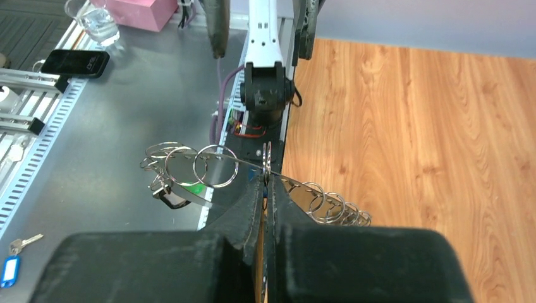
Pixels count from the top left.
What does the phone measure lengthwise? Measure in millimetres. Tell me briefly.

The true length of the phone, not its pixel size, is 149 millimetres.

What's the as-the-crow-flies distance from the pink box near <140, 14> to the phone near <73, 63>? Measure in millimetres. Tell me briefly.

The Euclidean distance from the pink box near <140, 14> to the phone near <73, 63> measures 194 millimetres.

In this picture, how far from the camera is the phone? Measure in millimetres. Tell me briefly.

Along the camera's viewing axis, the phone is 626 millimetres out.

